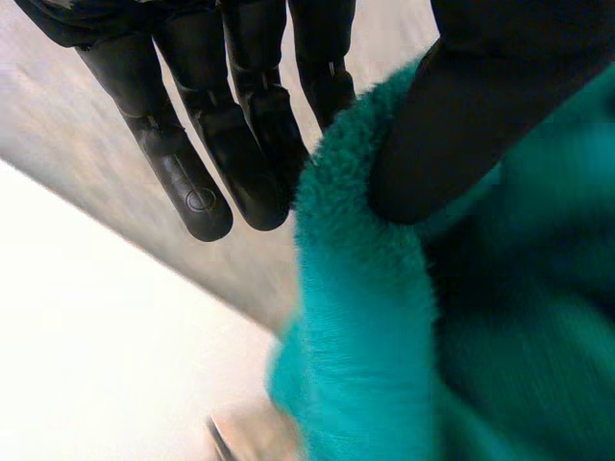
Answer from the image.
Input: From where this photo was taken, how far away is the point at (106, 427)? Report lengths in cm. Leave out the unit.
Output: 31.7
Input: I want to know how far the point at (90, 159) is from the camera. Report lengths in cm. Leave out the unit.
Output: 47.7
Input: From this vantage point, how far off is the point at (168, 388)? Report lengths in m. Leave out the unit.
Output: 0.366
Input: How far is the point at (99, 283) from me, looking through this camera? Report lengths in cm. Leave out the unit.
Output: 41.5
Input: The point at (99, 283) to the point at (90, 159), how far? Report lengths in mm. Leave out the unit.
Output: 168
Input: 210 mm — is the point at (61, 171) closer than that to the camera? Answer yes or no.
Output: no
